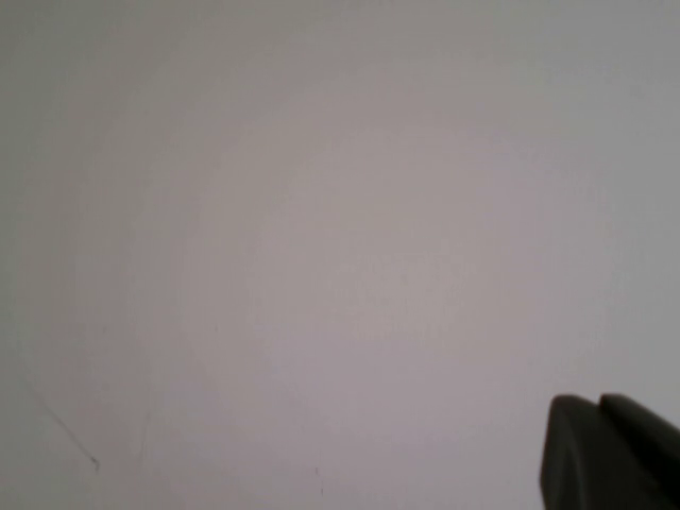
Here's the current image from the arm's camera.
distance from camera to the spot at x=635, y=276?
554 millimetres
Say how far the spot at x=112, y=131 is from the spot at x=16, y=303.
180 millimetres
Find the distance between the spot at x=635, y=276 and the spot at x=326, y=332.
269 millimetres
